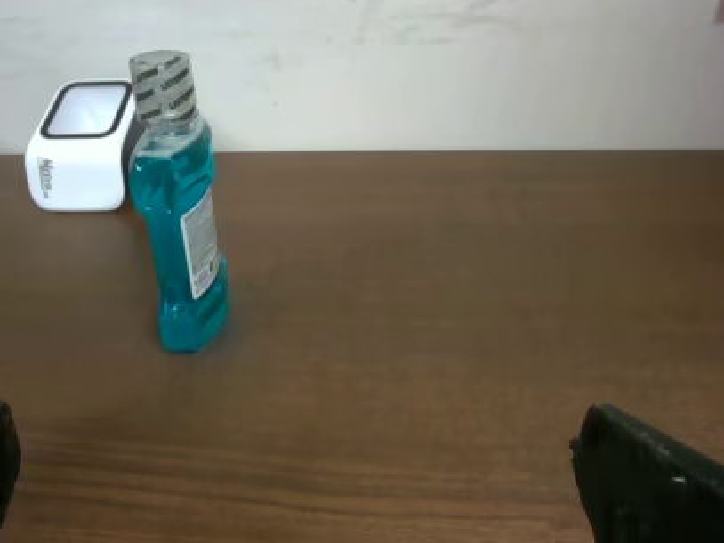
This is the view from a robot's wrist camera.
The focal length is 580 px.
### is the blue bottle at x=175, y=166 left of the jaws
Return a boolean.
true

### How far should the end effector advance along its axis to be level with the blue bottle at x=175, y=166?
21.0 cm

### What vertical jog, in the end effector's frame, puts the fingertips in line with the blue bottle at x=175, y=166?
down 2.7 cm

